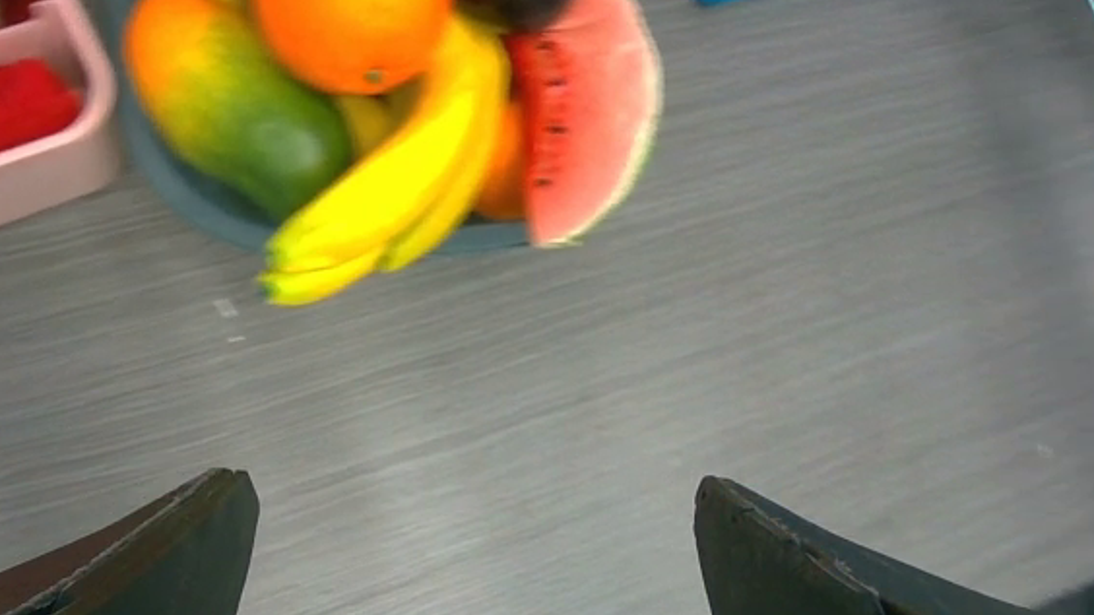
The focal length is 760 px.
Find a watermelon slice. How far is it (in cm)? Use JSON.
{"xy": [588, 74], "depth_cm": 34.9}
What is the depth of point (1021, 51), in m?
0.558
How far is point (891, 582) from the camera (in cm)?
9.0
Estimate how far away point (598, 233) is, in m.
0.465
